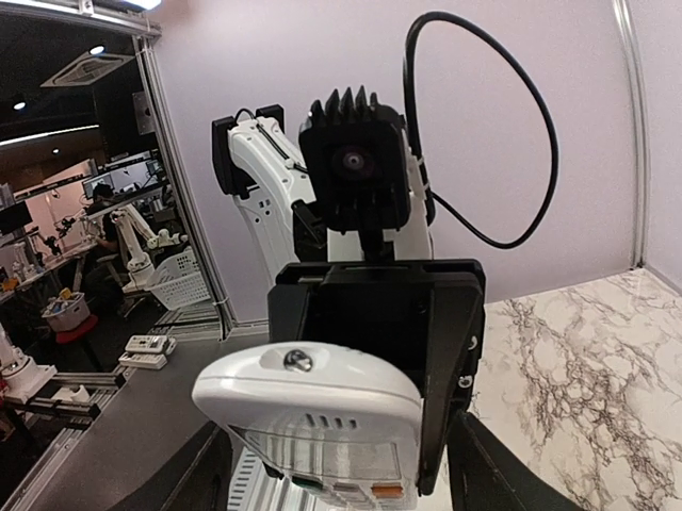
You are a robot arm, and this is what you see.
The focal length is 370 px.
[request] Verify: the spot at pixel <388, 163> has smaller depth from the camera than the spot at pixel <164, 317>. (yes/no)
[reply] Yes.
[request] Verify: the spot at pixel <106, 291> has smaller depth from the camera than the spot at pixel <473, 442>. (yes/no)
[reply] No.
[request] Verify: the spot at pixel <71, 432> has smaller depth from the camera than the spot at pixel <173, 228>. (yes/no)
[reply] Yes.
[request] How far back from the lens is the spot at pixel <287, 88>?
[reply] 26.3 inches.
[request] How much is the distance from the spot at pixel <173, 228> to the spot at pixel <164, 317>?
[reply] 14.3 inches.
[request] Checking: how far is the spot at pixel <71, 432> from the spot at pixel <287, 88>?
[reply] 32.6 inches.
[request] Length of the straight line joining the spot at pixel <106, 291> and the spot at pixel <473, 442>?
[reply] 129.1 inches.
